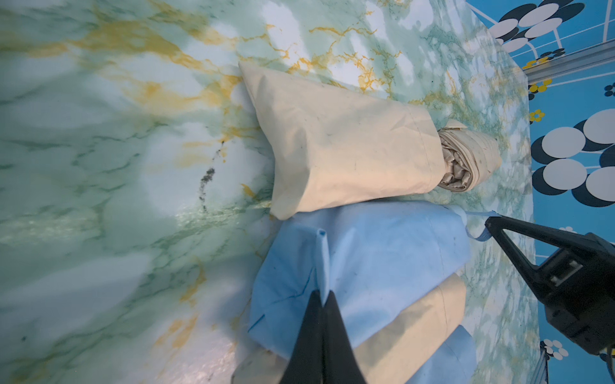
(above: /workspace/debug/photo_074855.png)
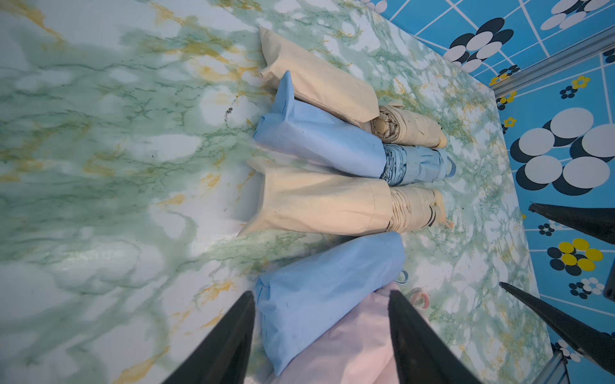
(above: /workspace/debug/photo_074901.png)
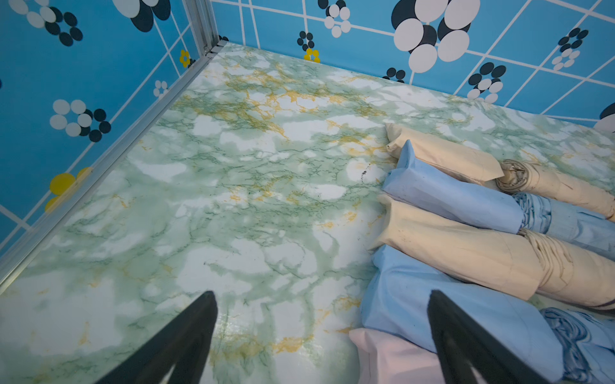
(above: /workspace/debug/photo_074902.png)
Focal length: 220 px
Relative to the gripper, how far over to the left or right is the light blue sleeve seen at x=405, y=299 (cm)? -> right: 8.0
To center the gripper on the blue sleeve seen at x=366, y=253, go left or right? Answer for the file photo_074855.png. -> right
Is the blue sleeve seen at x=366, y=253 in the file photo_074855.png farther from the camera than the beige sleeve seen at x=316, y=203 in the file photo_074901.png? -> No
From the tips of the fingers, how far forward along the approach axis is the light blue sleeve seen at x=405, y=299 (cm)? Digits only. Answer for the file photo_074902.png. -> 6.6
